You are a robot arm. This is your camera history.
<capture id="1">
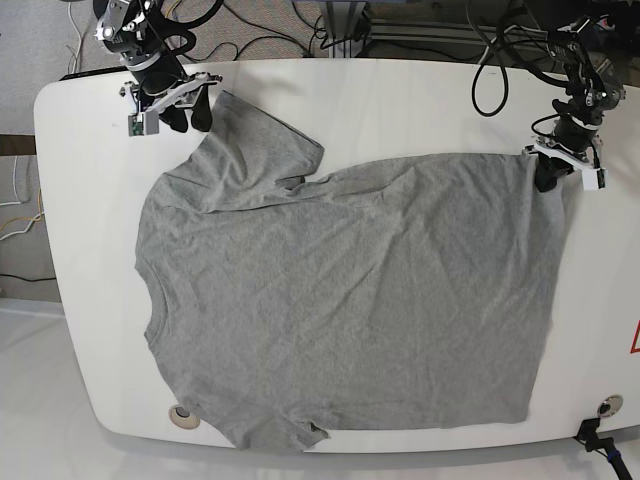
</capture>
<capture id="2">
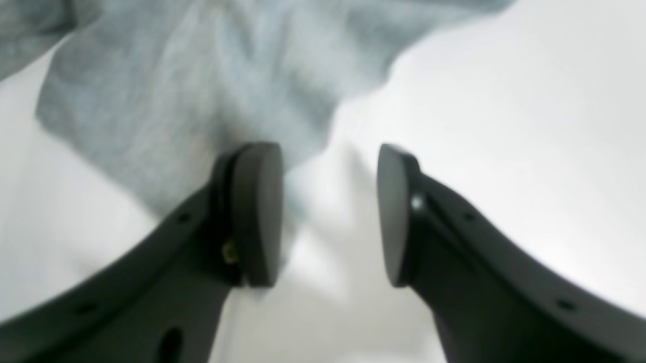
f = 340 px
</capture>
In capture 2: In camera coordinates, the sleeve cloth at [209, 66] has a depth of seventeen centimetres.
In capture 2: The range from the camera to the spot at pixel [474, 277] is seven centimetres.
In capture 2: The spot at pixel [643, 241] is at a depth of twelve centimetres.
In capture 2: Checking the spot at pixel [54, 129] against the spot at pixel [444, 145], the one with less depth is the spot at pixel [444, 145].
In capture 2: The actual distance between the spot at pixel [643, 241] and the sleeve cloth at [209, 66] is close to twenty centimetres.
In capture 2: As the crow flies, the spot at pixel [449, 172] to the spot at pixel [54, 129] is twenty-two centimetres.
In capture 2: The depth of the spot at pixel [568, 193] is thirteen centimetres.
